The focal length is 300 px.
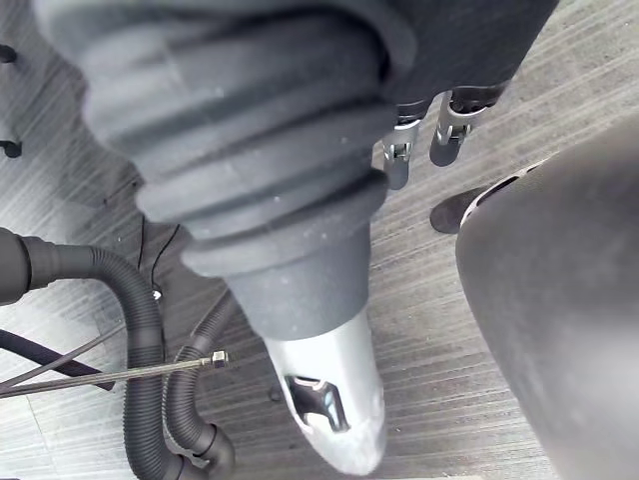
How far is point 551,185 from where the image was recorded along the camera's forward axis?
0.389 ft

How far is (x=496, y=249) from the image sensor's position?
0.441ft

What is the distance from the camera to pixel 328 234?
6.3 centimetres

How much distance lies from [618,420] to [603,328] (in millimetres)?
27

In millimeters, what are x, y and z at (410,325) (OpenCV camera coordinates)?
(217, 160, 660)

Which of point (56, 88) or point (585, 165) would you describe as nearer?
point (585, 165)

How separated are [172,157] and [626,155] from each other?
0.447ft

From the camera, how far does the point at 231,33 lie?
6.1cm

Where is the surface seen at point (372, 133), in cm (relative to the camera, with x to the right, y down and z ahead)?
(1.3, -2.4, 6.2)

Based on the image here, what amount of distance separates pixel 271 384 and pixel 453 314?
1.612 ft

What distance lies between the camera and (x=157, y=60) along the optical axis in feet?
0.21

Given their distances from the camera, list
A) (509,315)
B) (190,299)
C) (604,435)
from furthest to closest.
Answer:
(190,299)
(509,315)
(604,435)

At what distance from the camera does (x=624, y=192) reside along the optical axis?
89 mm

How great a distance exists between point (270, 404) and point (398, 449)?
13.24 inches

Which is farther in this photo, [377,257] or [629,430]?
[377,257]

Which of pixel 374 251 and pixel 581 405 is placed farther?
pixel 374 251

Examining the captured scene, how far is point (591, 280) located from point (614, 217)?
20 millimetres

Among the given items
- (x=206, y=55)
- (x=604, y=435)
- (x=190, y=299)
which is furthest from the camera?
(x=190, y=299)

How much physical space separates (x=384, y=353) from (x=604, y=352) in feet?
2.09

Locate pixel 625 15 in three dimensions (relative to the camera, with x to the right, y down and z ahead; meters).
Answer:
(0.529, -0.399, 0.479)

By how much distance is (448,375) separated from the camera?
0.65m

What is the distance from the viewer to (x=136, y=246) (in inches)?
34.91

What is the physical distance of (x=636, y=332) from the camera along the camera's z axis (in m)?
0.08
